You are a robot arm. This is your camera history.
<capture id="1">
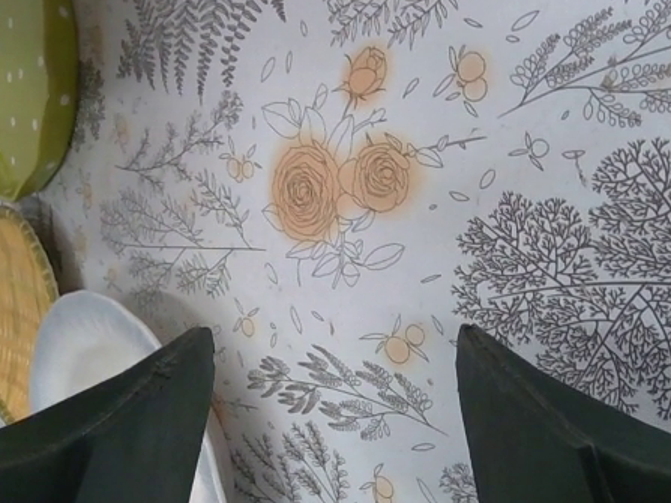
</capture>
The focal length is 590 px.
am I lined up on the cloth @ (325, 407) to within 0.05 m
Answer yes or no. no
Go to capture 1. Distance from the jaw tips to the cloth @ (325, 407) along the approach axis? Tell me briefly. Something like 0.037 m.
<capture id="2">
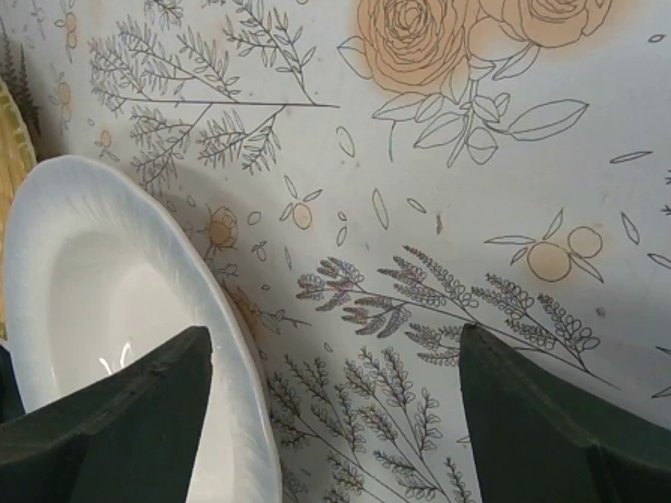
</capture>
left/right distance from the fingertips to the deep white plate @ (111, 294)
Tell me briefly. For the deep white plate @ (111, 294): 0.110 m left.
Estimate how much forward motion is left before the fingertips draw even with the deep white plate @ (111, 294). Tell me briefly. Roughly 0.090 m ahead of the tips.
